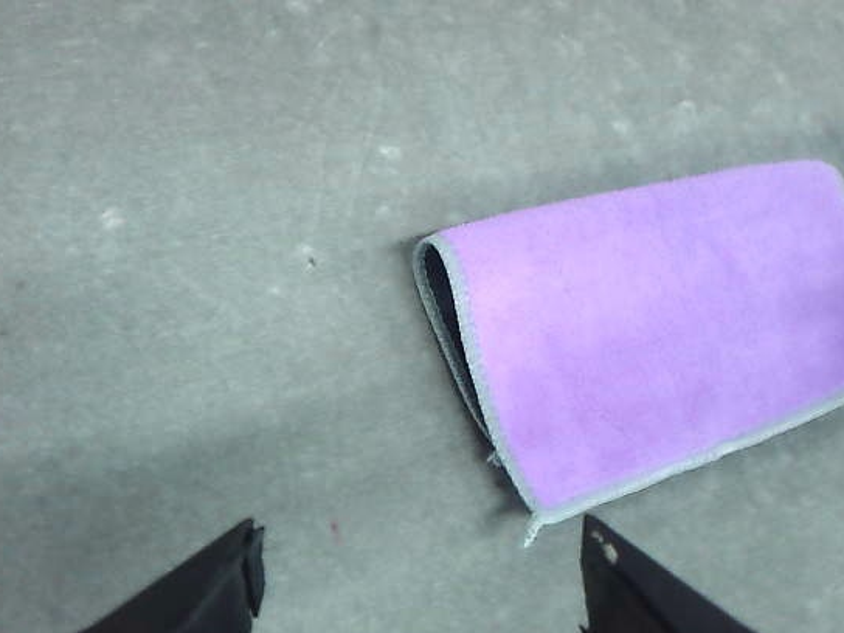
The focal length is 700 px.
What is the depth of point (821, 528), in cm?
32.6
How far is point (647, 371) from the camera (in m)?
0.32
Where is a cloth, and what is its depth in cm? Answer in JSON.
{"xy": [633, 334], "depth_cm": 32.0}
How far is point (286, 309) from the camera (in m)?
0.29
